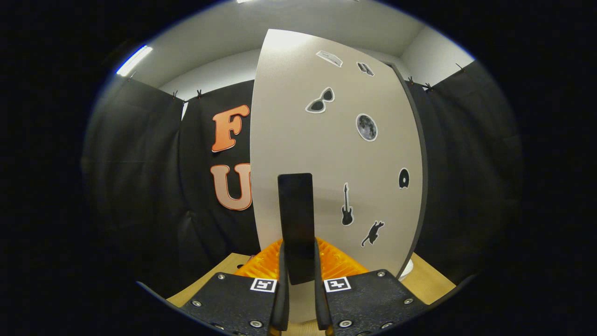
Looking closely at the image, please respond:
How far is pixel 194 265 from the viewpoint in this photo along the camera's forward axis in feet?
1.716

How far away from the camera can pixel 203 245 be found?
64.9 cm

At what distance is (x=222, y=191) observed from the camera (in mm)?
917

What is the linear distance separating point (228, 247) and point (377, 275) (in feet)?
3.381

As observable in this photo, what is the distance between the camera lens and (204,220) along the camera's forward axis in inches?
28.88

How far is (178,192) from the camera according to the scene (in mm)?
633

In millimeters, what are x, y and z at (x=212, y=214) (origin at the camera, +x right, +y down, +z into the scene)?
(-548, 308, 802)

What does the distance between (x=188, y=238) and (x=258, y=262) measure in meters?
0.836

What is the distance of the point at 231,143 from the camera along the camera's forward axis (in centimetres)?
95.0

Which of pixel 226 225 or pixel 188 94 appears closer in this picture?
pixel 226 225

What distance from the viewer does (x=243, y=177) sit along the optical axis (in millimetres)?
929

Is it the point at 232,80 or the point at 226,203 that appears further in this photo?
the point at 232,80

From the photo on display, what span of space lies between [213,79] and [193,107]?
0.532 metres

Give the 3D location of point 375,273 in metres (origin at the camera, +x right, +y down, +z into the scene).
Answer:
(0.048, 0.073, 0.064)

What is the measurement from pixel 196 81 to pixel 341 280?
2.024 meters

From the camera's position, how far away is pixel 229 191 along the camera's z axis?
0.943 m
